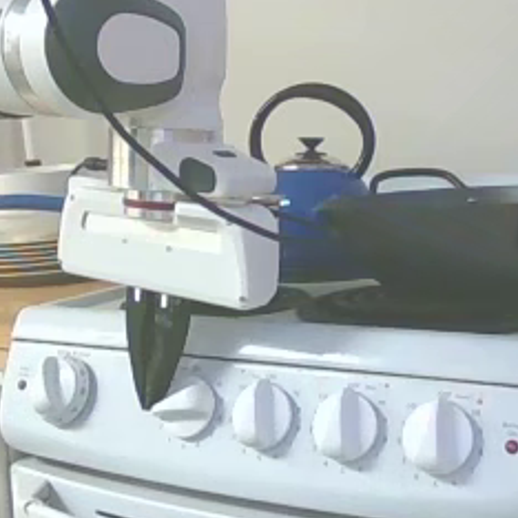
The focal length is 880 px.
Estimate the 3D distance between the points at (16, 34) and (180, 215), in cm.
16.9
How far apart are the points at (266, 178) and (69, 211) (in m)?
0.18
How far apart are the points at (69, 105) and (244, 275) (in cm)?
16.5
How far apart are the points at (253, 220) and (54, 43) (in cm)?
18.0
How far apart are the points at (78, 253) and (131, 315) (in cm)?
6.9
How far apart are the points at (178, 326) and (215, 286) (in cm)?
6.8
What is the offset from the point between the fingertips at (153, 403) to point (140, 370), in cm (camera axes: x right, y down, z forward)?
-0.9, -2.8, -1.0
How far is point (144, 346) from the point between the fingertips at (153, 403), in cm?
5.0
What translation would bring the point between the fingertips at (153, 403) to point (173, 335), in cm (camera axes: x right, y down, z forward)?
1.9, -5.7, -2.1
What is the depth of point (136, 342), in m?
0.69
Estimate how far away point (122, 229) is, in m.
0.68
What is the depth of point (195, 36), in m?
0.62
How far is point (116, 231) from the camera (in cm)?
68.7
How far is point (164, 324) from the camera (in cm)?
67.2
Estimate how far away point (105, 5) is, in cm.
54.6
